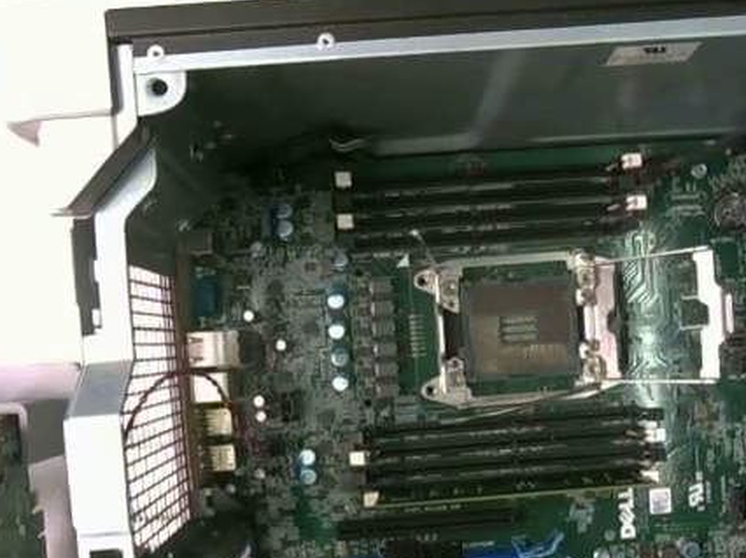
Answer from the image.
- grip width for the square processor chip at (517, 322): 5.9 cm
